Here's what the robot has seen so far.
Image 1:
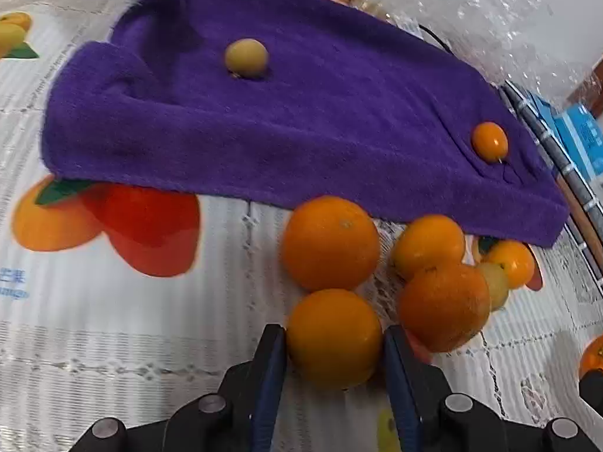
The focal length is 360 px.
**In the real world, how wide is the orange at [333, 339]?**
about 3.1 centimetres

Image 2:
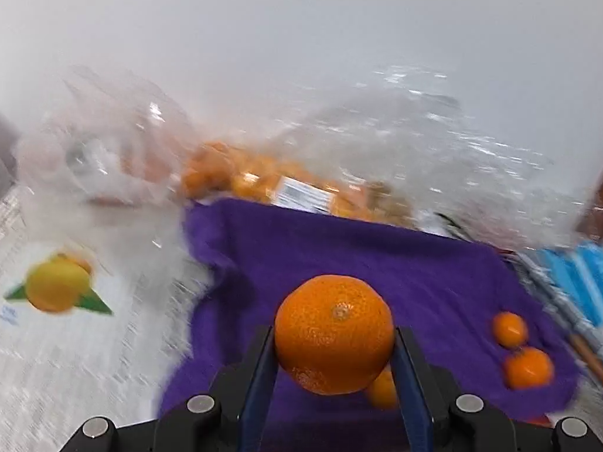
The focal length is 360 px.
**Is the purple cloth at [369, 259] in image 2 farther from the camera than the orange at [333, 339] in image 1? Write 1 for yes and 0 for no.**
1

